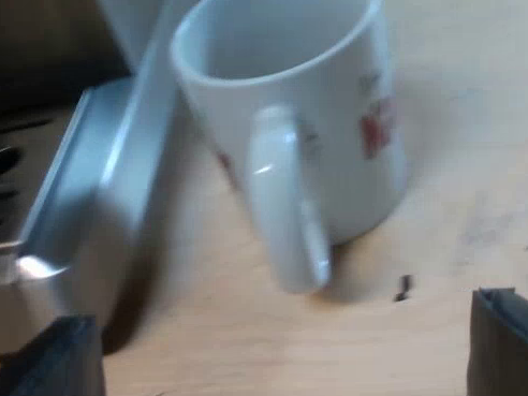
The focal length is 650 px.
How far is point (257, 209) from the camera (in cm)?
22.5
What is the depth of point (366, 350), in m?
0.253
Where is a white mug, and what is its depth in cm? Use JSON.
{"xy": [280, 57], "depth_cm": 30.0}
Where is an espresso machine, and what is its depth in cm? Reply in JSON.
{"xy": [50, 89], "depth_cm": 33.9}
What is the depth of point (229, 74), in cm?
29.0
